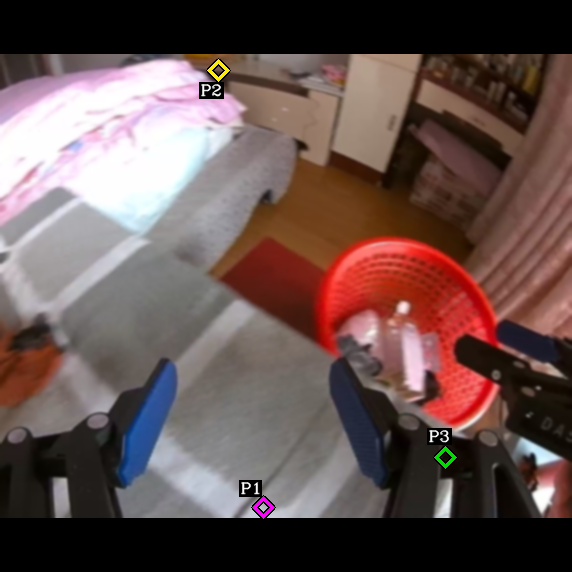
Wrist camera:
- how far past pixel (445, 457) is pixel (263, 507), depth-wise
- Pixel (263, 507) is farther by 50 mm.
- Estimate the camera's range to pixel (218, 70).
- Depth: 1231 mm.
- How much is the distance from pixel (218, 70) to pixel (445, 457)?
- Best guess: 1714 mm.
